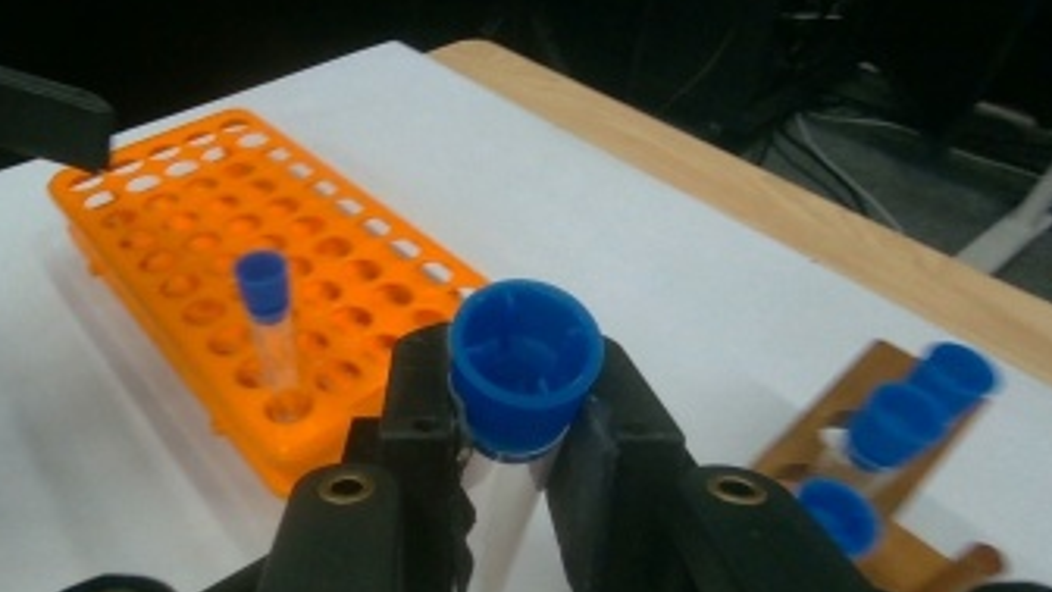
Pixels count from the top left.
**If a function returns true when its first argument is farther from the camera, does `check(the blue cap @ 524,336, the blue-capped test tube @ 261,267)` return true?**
no

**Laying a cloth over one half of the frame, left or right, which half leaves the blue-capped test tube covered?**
left

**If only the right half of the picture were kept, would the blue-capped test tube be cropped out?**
yes

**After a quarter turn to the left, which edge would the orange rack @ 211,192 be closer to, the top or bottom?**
bottom

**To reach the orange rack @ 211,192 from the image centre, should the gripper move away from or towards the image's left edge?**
towards

